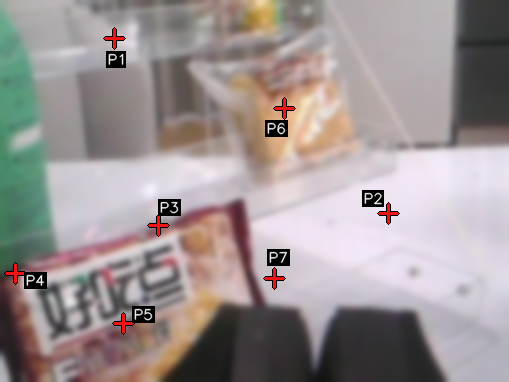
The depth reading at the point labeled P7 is 61.7 cm.
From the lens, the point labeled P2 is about 74.0 cm away.
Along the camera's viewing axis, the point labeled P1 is 46.6 cm out.
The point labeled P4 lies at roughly 34.5 cm from the camera.
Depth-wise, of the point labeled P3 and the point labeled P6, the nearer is the point labeled P3.
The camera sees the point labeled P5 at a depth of 36.5 cm.
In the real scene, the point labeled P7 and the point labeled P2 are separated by 17.5 cm, point to point.
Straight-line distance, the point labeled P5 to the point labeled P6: 19.3 cm.
